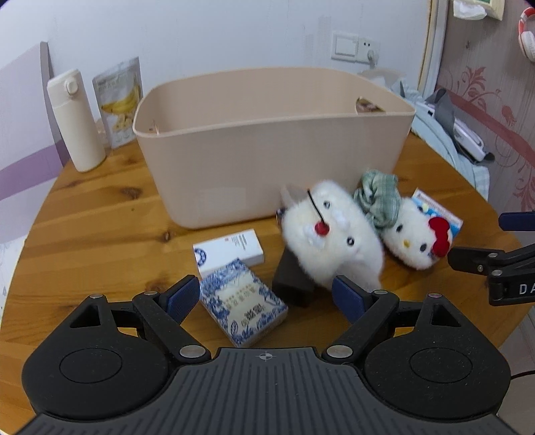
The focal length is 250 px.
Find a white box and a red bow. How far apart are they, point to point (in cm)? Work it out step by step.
White box: pixel (214, 254), depth ~ 21.9 cm
Red bow: pixel (439, 225), depth ~ 19.0 cm
Difference across the image ~ 20.7 cm
Depth difference = 21.9 - 19.0 = 2.9 cm
Straight-line distance = sqrt(difference across the image**2 + depth difference**2) = sqrt(20.7**2 + 2.9**2) = 20.9 cm
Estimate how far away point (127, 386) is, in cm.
4.2
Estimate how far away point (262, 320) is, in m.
0.170
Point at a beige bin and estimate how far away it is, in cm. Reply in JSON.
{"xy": [221, 139], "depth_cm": 17.6}
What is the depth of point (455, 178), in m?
0.339
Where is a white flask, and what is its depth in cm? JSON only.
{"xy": [84, 132], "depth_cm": 31.0}
